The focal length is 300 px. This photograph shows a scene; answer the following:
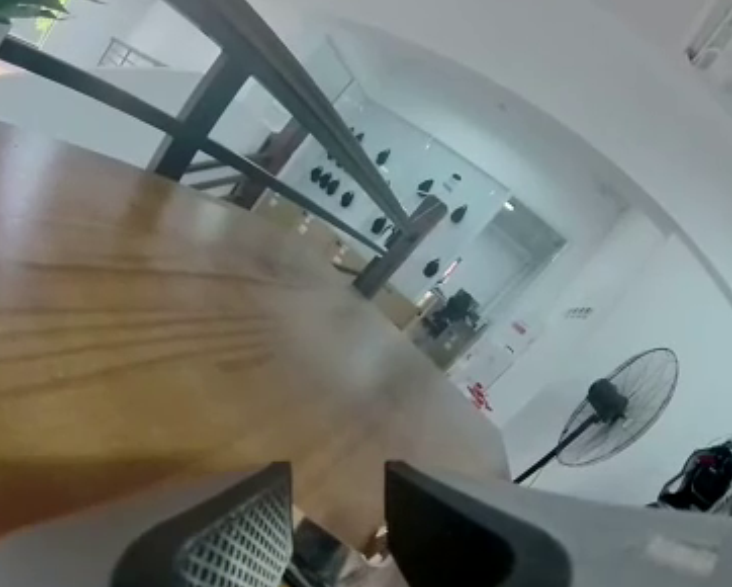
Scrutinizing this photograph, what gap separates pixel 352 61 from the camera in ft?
11.043

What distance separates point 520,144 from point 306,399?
3890 mm

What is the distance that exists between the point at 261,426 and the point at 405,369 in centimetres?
29.8

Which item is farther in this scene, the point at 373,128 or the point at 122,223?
the point at 373,128

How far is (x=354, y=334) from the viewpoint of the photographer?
38.9cm

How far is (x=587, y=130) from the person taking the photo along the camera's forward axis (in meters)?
1.583

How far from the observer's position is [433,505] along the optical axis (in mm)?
73

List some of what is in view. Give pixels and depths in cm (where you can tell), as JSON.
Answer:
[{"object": "fan", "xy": [621, 401]}, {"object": "clip", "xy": [352, 581], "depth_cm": 9.5}]

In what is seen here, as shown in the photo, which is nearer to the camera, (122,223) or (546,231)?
(122,223)

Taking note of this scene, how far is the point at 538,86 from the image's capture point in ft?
5.514

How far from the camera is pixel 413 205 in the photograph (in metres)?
3.816

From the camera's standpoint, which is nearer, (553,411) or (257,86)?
(553,411)

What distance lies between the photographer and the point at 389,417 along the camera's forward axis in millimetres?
265

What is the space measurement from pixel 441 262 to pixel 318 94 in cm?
327.9

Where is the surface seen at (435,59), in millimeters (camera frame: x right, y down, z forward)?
(539, -1724, 1977)

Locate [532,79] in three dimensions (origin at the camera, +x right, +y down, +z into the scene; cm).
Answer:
(110.3, -139.7, 169.4)

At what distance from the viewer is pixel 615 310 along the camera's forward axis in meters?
1.606

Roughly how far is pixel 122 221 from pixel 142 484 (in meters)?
0.212
